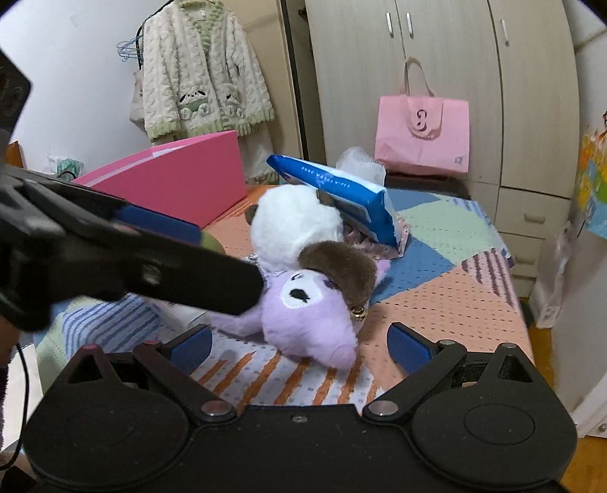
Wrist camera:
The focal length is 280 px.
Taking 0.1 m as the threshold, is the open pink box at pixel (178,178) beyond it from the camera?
yes

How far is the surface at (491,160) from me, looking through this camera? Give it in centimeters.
roughly 79.7 cm

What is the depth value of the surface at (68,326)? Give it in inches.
roughly 7.8 in

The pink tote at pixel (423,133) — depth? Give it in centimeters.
roughly 77.3 cm

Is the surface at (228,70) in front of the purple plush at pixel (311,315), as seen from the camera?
no

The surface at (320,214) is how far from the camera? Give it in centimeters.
roughly 19.8 cm

